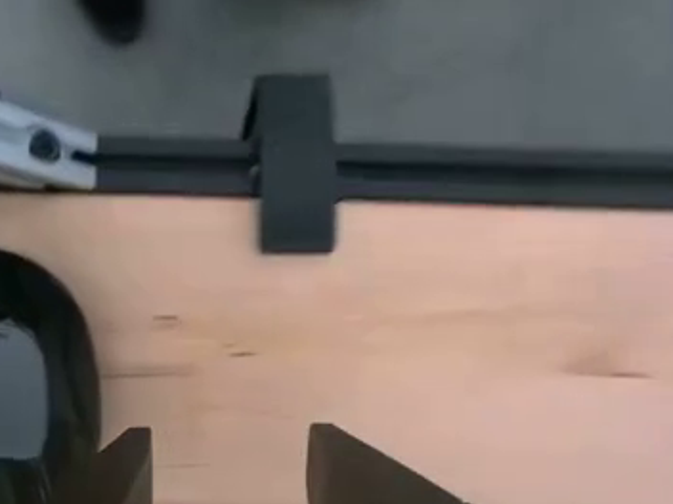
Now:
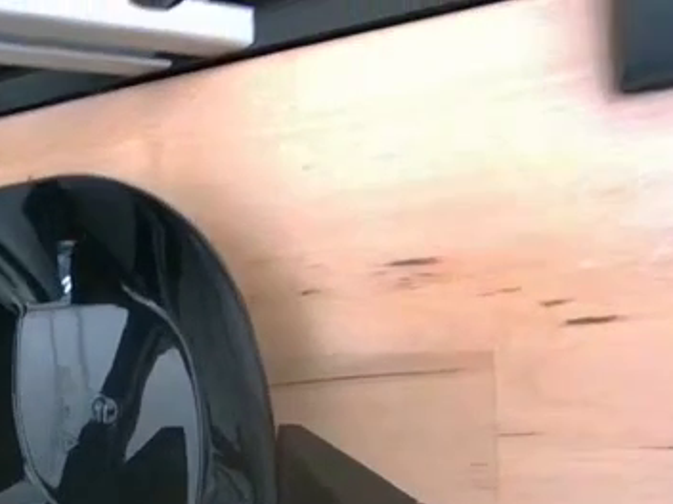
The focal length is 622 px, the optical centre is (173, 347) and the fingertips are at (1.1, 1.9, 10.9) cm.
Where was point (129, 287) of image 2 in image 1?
[12, 317]
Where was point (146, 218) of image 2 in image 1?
[34, 278]
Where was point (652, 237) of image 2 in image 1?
[271, 319]
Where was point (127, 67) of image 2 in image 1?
[15, 184]
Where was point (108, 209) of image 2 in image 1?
[7, 270]
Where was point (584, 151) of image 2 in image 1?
[246, 276]
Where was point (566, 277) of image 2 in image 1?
[234, 333]
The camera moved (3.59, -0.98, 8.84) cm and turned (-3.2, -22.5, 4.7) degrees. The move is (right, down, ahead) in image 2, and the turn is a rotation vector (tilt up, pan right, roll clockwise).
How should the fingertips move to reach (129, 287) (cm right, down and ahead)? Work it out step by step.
Match in image 1: (12, 317)
Lens distortion: small
With the camera's turn undone = (12, 317) rotated by (3.2, 22.5, -4.7) degrees = (257, 286)
Shift in x = 257 - 129 = 128 px
Pixels from centre = 257 - 173 = 84 px
Depth = (focal length * move right - pixels from centre * move ahead) / shift = (622 * 3.59 - 84 * 8.84) / 128 = (2232.98 - 742.56) / 128 = 1490.42 / 128 = 11.6 cm
Right of the camera = (x - centre x) * depth / focal length = (129 - 173) * 11.6 / 622 = -0.8 cm
Down from the camera = (y - centre y) * depth / focal length = (287 - 347) * 11.6 / 622 = -1.1 cm
Offset = (right, down, depth) - fingertips = (-0.8, -1.1, 11.6) - (1.1, 1.9, 10.9) = (-1.9, -3.0, 0.7) cm
Between the fingers? no
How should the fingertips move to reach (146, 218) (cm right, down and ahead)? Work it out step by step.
Match in image 1: (34, 278)
Lens distortion: small
With the camera's turn undone = (34, 278) rotated by (3.2, 22.5, -4.7) degrees = (275, 245)
Shift in x = 275 - 146 = 129 px
Pixels from centre = 275 - 173 = 102 px
Depth = (focal length * move right - pixels from centre * move ahead) / shift = (622 * 3.59 - 102 * 8.84) / 129 = (2232.98 - 901.68) / 129 = 1331.3 / 129 = 10.3 cm
Right of the camera = (x - centre x) * depth / focal length = (146 - 173) * 10.3 / 622 = -0.4 cm
Down from the camera = (y - centre y) * depth / focal length = (218 - 347) * 10.3 / 622 = -2.1 cm
Offset = (right, down, depth) - fingertips = (-0.4, -2.1, 10.3) - (1.1, 1.9, 10.9) = (-1.5, -4.0, -0.6) cm
Between the fingers? no
